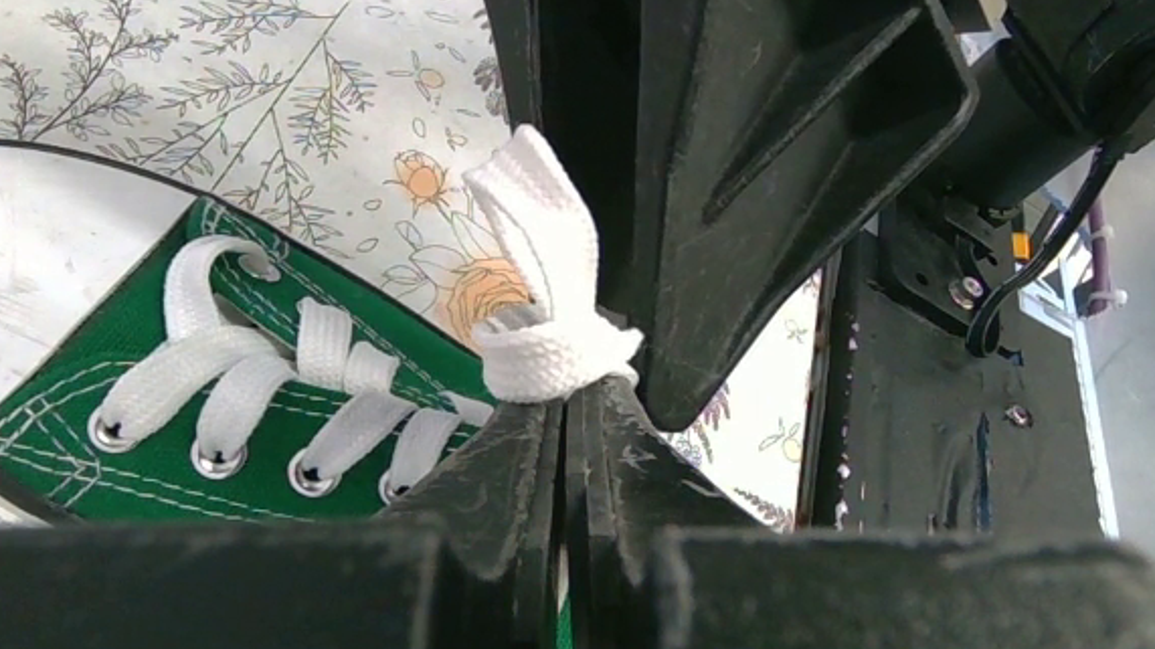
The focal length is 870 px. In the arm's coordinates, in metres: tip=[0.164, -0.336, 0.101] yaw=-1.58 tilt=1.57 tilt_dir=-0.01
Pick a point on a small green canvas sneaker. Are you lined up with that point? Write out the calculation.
Small green canvas sneaker: at (87, 354)
Going straight down, the gripper lands at: (576, 377)
Offset right in the picture ≈ -0.079 m
Offset up in the picture ≈ 0.009 m
Picture right, in the arm's axes = (cos(yaw), sin(yaw)) = (cos(-1.58), sin(-1.58)) = (-0.009, -1.000)
Picture up, in the arm's axes = (-sin(yaw), cos(yaw)) = (1.000, -0.009)
Move = offset right × picture right + offset up × picture up = -0.079 × (-0.009, -1.000) + 0.009 × (1.000, -0.009) = (0.010, 0.079) m
New position = tip + move = (0.164, -0.336) + (0.010, 0.079) = (0.174, -0.257) m
Length of the move = √(0.010² + 0.079²) = 0.080 m
Lined up (within 0.02 m)? 0.080 ≥ 0.02, so no
